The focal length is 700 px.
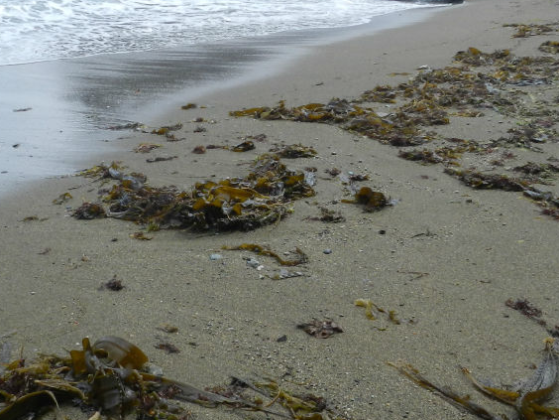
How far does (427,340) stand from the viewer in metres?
2.57

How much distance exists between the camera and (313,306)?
2.76 m

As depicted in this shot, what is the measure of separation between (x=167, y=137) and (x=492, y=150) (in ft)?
7.46

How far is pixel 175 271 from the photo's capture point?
3.05 metres

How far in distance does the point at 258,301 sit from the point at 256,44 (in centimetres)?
761

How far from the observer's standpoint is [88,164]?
4.54 meters

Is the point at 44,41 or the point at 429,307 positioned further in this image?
the point at 44,41

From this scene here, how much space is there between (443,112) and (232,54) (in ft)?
13.6

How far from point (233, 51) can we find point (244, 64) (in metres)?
1.07

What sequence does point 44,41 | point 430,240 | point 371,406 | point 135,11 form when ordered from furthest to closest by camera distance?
point 135,11
point 44,41
point 430,240
point 371,406

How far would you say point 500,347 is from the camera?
8.34 ft

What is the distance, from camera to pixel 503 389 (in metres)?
2.29

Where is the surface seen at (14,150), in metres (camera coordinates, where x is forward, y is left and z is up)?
(4.79, 1.88, 0.42)

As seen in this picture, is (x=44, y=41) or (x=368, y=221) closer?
(x=368, y=221)

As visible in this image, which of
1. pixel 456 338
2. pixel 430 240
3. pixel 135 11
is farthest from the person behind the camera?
pixel 135 11

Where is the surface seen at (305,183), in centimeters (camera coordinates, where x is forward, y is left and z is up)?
(402, -14, 15)

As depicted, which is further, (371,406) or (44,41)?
(44,41)

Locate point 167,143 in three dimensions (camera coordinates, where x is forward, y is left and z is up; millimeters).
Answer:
(5049, 826, 488)

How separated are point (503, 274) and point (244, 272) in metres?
1.10

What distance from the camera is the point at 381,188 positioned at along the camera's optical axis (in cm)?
401

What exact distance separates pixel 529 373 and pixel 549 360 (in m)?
0.09

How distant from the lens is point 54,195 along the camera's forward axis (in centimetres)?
397

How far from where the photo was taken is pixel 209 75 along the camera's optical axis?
750cm
